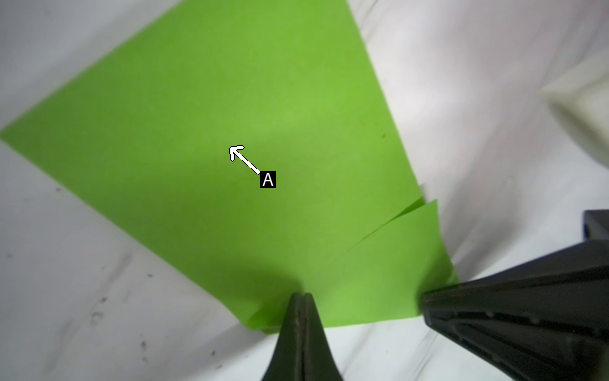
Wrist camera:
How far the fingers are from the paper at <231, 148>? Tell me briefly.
The gap between the jaw tips and the paper at <231, 148> is about 7.0 cm.
